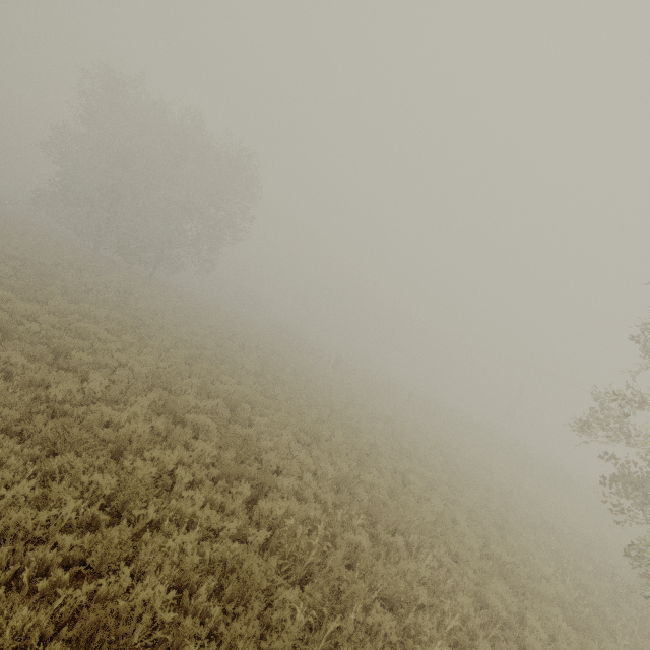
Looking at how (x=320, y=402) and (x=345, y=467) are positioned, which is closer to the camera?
(x=345, y=467)

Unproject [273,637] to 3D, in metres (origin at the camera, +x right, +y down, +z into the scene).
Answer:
(-0.70, 4.25, 4.42)

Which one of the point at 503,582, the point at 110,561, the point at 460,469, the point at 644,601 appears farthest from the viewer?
the point at 460,469

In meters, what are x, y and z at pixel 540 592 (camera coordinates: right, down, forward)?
(5.96, 7.39, 8.98)

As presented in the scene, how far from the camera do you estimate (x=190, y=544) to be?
507 centimetres

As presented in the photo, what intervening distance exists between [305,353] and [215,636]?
1160 inches

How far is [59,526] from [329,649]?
14.7 feet

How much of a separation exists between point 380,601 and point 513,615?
440 centimetres

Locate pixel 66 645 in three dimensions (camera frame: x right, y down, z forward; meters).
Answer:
(-2.76, 3.42, 3.47)

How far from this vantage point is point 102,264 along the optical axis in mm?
29969

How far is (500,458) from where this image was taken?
87.3ft

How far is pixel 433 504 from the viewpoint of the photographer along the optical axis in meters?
11.4

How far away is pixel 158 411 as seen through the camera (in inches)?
369

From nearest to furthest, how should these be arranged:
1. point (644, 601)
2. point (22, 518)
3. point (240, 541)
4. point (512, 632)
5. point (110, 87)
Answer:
point (22, 518) < point (240, 541) < point (512, 632) < point (644, 601) < point (110, 87)

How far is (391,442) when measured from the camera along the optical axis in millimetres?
17422

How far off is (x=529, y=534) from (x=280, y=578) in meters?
12.7

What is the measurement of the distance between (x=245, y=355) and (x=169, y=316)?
567 centimetres

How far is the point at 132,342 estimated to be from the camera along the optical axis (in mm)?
13508

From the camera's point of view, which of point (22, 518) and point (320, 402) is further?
point (320, 402)

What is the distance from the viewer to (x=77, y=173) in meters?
33.4

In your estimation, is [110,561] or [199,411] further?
[199,411]
